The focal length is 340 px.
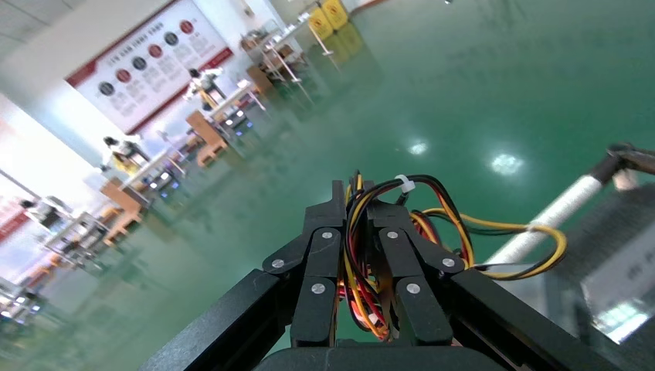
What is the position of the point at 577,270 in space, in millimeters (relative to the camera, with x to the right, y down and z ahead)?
(362, 119, 488)

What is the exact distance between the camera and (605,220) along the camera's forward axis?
1.710 ft

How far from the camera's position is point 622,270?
1.285 feet

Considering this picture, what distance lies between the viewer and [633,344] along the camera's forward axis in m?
0.394

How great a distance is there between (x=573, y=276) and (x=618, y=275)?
0.095 meters

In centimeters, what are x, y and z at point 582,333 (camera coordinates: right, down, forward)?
(32.5, 18.6, 42.9)

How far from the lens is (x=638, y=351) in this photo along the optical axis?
0.388m

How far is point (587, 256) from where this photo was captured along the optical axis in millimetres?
495

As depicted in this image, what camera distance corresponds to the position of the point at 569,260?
1.659 ft

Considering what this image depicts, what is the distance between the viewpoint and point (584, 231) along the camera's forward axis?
52.6 cm

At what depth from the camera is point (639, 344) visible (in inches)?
15.42

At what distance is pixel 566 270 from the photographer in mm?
496

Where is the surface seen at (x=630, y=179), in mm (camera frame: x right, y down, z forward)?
(474, -15, 526)
